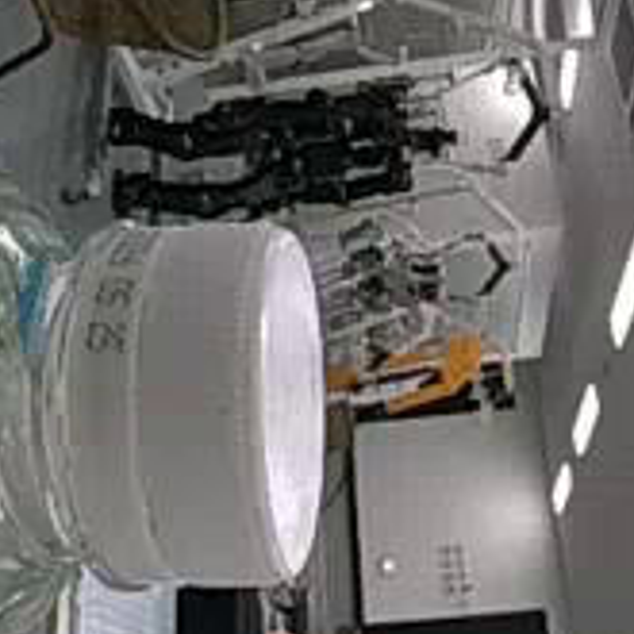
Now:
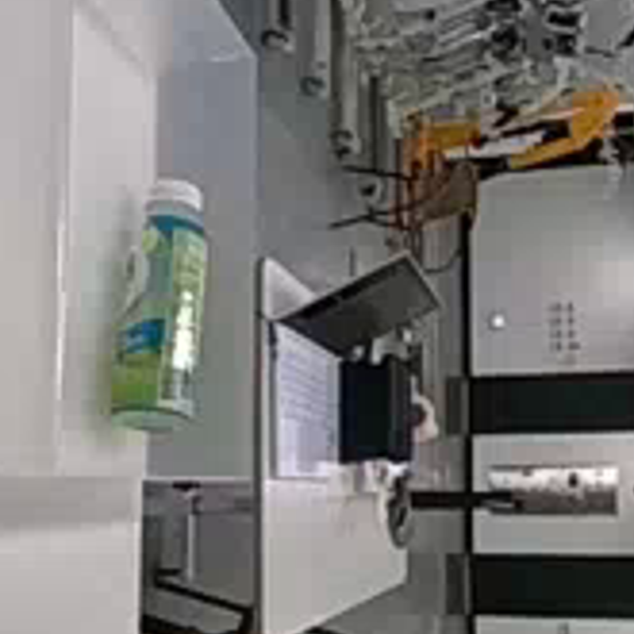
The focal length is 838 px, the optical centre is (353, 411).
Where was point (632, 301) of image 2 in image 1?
[518, 541]
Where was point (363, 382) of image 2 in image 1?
[203, 611]
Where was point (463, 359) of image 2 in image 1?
[354, 606]
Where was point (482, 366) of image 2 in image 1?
[375, 614]
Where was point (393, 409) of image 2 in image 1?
out of view
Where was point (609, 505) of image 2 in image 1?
out of view
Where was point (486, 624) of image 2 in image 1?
out of view
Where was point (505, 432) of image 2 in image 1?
out of view
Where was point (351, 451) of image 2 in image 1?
out of view
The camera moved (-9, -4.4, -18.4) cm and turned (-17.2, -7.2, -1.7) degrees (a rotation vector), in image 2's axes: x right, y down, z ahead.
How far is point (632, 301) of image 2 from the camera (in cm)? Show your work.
Match in image 1: (518, 541)
Lens distortion: small
With the camera's turn undone = (518, 541) rotated by (17.2, 7.2, 1.7) degrees = (631, 294)
Shift in y = 294 - 301 = -7 px, too small to triangulate
Depth by eye: about 714.0 cm
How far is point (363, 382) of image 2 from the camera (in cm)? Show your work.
Match in image 1: (203, 611)
Lens distortion: small
With the camera's turn undone = (203, 611) rotated by (17.2, 7.2, 1.7) degrees = (311, 352)
Shift in x = 311 - 363 = -52 px
Pixels from centre = 311 - 353 = -42 px
Depth = (focal length * move right - pixels from centre * move ahead) / shift = (838 * (-9) - (-42) * (-18.4)) / (-52) = (-7542 - 772.8) / (-52) = -8314.8 / (-52) = 159.9 cm
